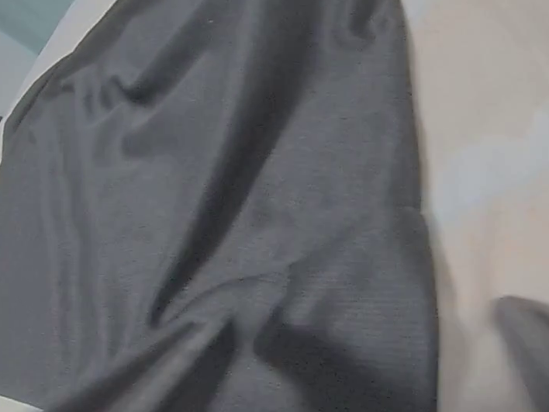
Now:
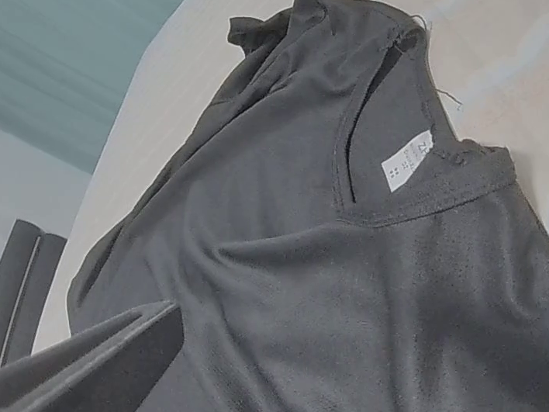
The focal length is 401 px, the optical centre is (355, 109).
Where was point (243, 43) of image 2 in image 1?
out of view
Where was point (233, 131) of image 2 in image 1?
out of view
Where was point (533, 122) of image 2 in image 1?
out of view
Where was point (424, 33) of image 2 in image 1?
out of view
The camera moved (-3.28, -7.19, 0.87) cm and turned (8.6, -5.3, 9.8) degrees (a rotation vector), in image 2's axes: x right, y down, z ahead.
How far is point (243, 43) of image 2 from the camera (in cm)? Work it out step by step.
In image 1: out of view, so can't triangulate
Estimated depth ≈ 40.4 cm
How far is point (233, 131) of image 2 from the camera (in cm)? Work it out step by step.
In image 1: out of view, so can't triangulate
Estimated depth ≈ 35.3 cm
